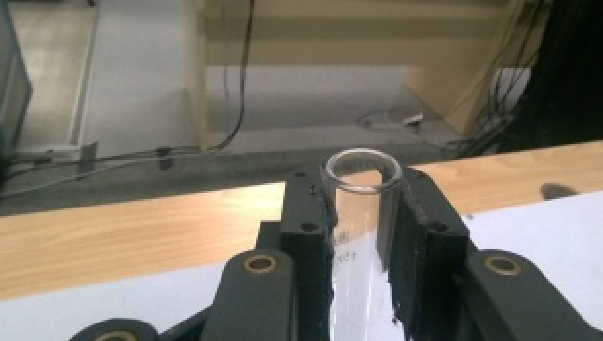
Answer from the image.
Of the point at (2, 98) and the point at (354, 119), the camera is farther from the point at (354, 119).
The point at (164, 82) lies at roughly 6.7 feet from the camera.
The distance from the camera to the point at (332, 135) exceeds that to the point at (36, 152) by 1.1 feet.
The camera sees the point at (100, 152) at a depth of 5.0 feet.
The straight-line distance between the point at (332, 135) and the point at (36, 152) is 3.5 feet.
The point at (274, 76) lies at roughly 7.2 feet from the camera.
